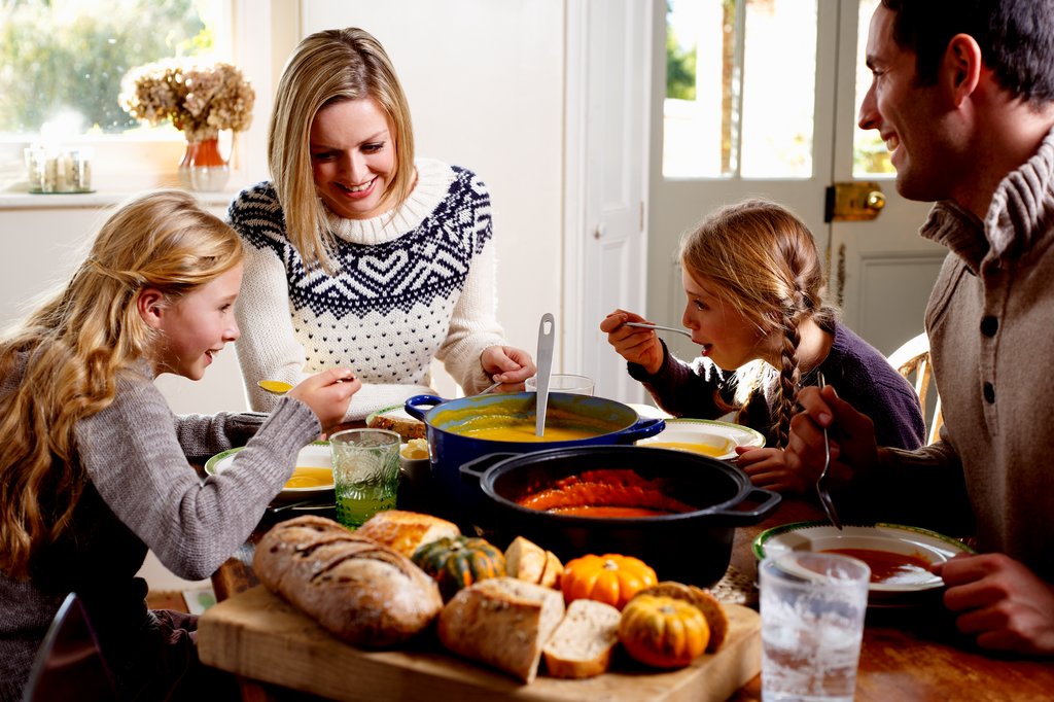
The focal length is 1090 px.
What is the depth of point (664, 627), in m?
0.851
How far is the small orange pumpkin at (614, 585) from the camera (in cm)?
93.6
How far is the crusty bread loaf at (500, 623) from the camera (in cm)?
85.8
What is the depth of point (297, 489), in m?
1.545
